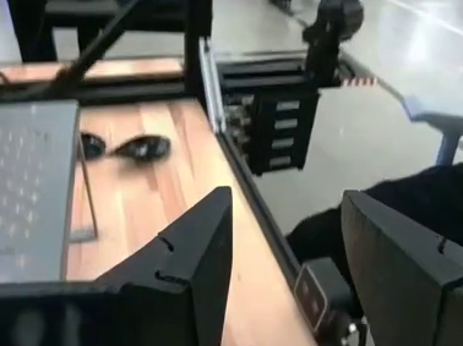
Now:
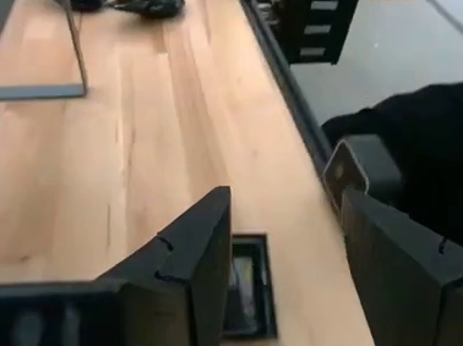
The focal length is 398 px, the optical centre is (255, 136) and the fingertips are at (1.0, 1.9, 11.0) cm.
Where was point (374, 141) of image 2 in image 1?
[327, 263]
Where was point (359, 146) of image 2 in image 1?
[317, 269]
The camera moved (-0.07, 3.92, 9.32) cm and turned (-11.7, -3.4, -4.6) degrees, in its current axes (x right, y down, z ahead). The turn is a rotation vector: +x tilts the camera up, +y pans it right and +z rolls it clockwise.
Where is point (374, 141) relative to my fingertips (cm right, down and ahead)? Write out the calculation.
In image 1: (327, 263)
Lens distortion: small
Corrected for the turn = (327, 263) rotated by (11.7, 3.4, 4.6) degrees = (341, 185)
Parallax in y = 185 - 141 = 44 px
Pixels from centre = 185 - 136 = 49 px
Depth = (focal length * move down - pixels from centre * move ahead) / parallax = (398 * 3.92 - 49 * 9.32) / 44 = (1560.16 - 456.68) / 44 = 1103.48 / 44 = 25.1 cm
Right of the camera = (x - centre x) * depth / focal length = (374 - 255) * 25.1 / 398 = 7.5 cm
Down from the camera = (y - centre y) * depth / focal length = (141 - 136) * 25.1 / 398 = 0.3 cm
Offset = (right, down, depth) - fingertips = (7.5, 0.3, 25.1) - (1.0, 1.9, 11.0) = (6.5, -1.6, 14.1) cm
Between the fingers? no
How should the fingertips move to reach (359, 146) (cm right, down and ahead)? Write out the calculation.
In image 1: (317, 269)
Lens distortion: small
Corrected for the turn = (317, 269) rotated by (11.7, 3.4, 4.6) degrees = (331, 189)
Parallax in y = 189 - 146 = 43 px
Pixels from centre = 189 - 136 = 53 px
Depth = (focal length * move down - pixels from centre * move ahead) / parallax = (398 * 3.92 - 53 * 9.32) / 43 = (1560.16 - 493.96) / 43 = 1066.2 / 43 = 24.8 cm
Right of the camera = (x - centre x) * depth / focal length = (359 - 255) * 24.8 / 398 = 6.5 cm
Down from the camera = (y - centre y) * depth / focal length = (146 - 136) * 24.8 / 398 = 0.6 cm
Offset = (right, down, depth) - fingertips = (6.5, 0.6, 24.8) - (1.0, 1.9, 11.0) = (5.5, -1.3, 13.8) cm
Between the fingers? no
